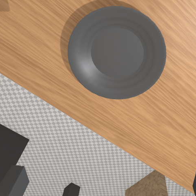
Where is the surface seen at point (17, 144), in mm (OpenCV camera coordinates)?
(-579, 337, 1666)

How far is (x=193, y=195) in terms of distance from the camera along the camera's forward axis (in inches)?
76.88

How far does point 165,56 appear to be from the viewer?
1.011 feet

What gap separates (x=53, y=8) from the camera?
312 millimetres

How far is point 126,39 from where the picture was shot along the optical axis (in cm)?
31.8

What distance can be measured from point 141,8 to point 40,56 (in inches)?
6.73

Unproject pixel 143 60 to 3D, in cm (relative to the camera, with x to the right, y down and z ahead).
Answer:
(7.1, -5.8, 33.1)

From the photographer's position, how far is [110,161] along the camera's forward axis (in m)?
1.812

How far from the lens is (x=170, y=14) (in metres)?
0.295

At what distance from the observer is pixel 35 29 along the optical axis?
0.332 metres

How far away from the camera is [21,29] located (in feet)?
1.098

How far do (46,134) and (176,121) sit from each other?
4.731 ft
